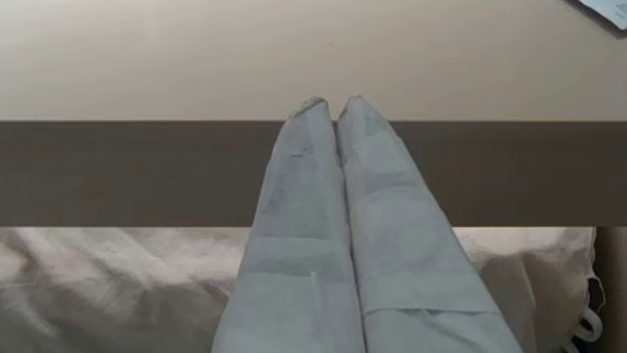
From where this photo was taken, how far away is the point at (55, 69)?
480 mm
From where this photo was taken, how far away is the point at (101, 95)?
458 mm
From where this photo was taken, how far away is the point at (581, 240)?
771 mm
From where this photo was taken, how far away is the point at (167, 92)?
462 mm
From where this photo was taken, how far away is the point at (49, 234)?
766 mm
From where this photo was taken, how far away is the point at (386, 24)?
536 mm
